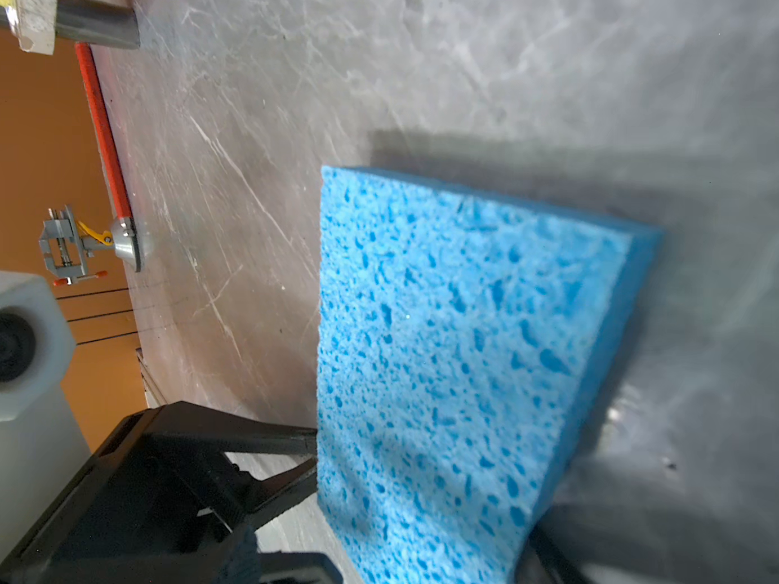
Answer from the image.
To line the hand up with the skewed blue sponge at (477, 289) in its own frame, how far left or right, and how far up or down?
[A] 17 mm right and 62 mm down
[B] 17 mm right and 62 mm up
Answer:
B
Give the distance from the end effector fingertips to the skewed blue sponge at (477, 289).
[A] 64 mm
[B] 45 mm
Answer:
A
